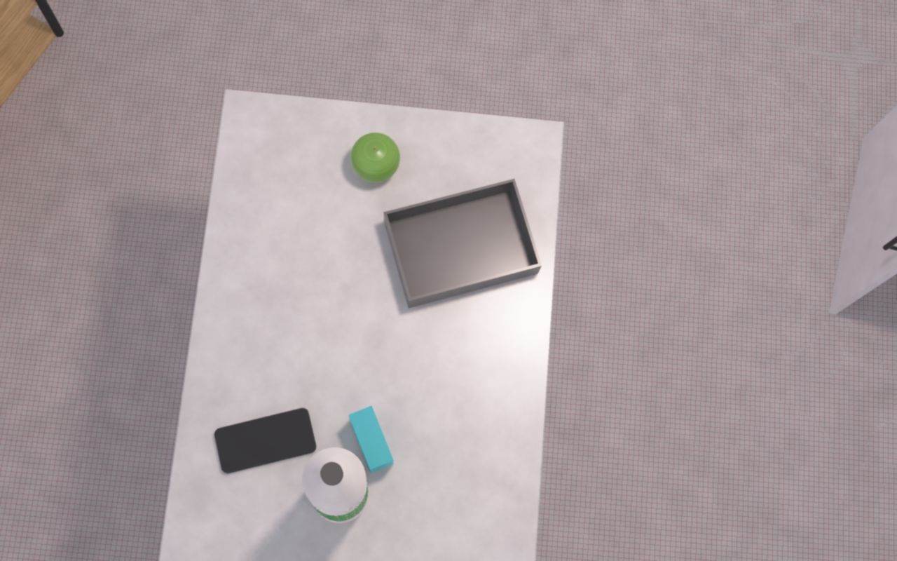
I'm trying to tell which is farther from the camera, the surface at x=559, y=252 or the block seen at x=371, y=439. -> surface at x=559, y=252
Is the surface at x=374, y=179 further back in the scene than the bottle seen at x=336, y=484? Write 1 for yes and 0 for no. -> 1
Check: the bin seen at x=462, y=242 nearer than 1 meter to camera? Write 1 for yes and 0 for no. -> 0
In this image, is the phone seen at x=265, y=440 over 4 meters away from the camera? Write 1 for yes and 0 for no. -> 0
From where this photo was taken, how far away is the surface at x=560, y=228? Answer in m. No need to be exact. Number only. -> 2.8
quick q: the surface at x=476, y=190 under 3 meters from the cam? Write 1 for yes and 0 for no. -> 1
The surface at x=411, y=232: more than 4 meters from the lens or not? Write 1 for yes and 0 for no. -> 0
